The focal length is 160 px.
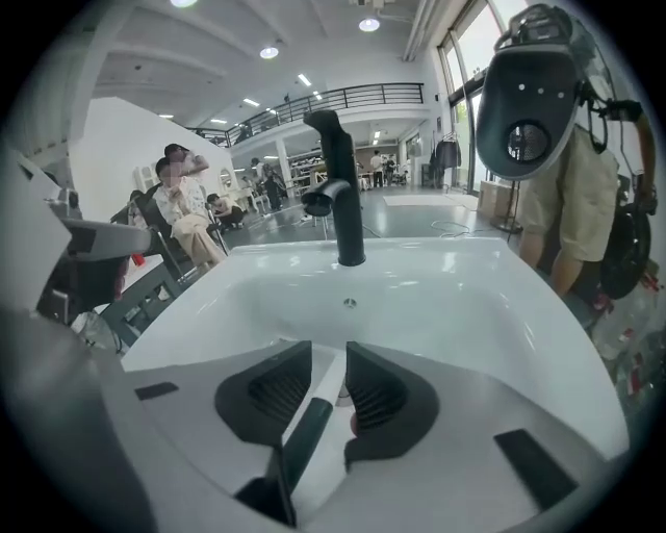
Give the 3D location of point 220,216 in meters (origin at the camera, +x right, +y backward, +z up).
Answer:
(-2.330, -2.757, 1.020)

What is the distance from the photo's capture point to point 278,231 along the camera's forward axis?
215.0 cm

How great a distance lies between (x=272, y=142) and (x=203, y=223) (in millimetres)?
5646

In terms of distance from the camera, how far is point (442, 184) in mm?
3394

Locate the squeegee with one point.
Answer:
[304,435]

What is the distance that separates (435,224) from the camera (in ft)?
5.059

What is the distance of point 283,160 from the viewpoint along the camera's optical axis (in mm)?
4909

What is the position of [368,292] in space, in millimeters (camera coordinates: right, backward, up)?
(49, -218, -37)

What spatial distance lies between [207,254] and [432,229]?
1978 millimetres

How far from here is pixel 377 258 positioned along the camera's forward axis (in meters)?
0.241

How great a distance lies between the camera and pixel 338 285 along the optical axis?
0.761 ft

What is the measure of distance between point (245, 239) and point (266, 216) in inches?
55.67

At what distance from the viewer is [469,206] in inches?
78.23

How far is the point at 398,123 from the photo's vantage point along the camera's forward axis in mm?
3824

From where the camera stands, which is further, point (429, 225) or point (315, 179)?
point (429, 225)

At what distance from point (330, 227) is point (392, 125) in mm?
4996

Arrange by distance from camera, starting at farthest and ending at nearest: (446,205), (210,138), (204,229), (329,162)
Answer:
(210,138) → (446,205) → (204,229) → (329,162)

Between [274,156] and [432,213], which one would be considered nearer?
[432,213]
